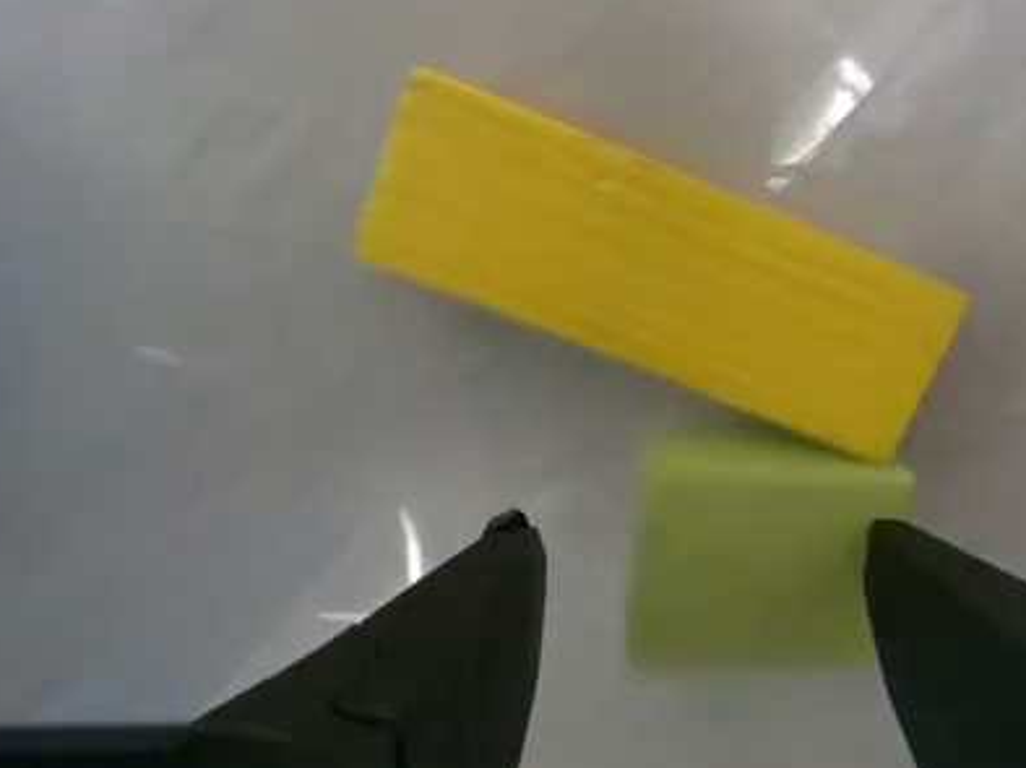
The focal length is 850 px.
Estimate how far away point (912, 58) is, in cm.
10.7
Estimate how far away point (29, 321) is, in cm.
11.5
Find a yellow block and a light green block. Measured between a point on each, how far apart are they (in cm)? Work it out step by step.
Yellow block: at (652, 259), depth ≈ 10.1 cm
Light green block: at (753, 550), depth ≈ 10.7 cm
Gap across the image ≈ 3.8 cm
Depth gap = 10.7 − 10.1 = 0.6 cm
Straight-line distance = √(gap across the image² + depth gap²) = √(3.8² + 0.6²) = 3.8 cm
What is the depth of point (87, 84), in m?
0.106
